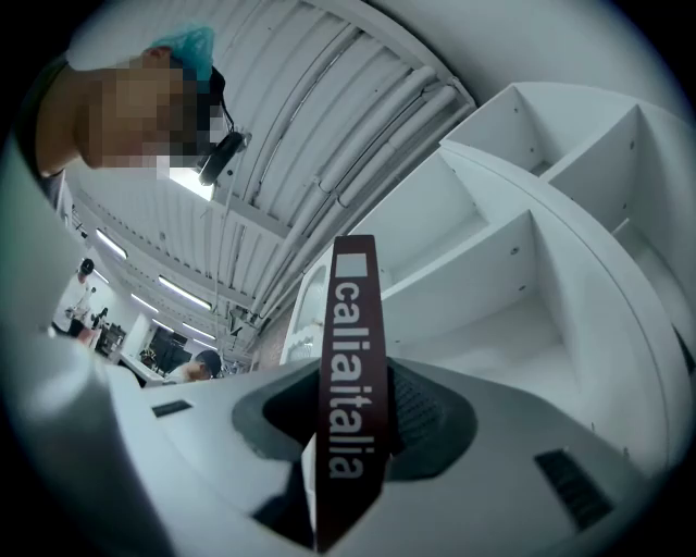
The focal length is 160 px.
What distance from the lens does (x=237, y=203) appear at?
1360 mm

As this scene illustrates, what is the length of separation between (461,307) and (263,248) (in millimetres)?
2130

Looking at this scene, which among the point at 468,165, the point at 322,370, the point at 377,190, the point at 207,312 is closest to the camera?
the point at 322,370

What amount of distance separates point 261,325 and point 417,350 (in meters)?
3.297

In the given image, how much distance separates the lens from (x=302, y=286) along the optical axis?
661mm

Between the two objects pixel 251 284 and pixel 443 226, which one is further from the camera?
pixel 251 284

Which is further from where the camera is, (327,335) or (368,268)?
(368,268)

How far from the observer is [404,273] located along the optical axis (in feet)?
1.940

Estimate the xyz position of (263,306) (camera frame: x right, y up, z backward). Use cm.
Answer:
(-132.9, -44.5, -230.6)

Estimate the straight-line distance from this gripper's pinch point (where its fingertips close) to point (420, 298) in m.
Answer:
0.191

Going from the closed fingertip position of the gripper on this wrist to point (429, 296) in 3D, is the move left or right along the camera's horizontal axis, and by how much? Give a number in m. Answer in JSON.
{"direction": "right", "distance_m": 0.132}

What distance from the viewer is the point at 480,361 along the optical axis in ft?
0.877

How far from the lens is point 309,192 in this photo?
4.544 ft

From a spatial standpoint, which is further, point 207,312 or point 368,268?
point 207,312

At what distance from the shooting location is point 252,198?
1.424 m

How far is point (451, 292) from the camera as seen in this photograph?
9.31 inches

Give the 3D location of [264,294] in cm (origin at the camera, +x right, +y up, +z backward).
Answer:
(-111.6, -22.3, -197.5)

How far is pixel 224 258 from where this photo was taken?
202.7cm

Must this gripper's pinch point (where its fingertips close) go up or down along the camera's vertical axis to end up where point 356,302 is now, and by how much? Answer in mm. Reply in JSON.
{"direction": "up", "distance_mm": 36}

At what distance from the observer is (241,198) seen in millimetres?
1402

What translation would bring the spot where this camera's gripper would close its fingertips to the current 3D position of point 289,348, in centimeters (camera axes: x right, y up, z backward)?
(-18.5, -17.2, -36.7)

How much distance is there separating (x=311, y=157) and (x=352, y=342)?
1.512 meters

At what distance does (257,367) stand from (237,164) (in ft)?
9.052

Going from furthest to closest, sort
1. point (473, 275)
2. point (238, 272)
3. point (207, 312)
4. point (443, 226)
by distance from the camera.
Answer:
point (207, 312) > point (238, 272) > point (443, 226) > point (473, 275)

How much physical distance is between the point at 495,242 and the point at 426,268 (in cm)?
9.6

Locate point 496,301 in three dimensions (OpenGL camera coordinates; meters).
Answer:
(0.277, -0.047, -0.251)

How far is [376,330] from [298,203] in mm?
1650
